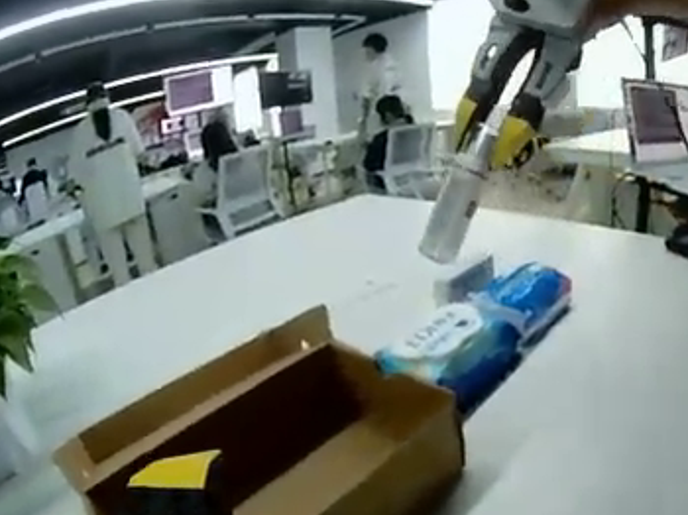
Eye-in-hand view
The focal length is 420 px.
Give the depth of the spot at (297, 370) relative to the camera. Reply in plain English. About 38.2 cm.
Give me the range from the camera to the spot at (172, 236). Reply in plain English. Estimated at 303.5 cm.
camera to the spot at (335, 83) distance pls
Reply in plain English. Roughly 722.9 cm from the viewpoint.
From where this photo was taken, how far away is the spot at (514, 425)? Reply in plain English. Estimated at 35.6 cm.
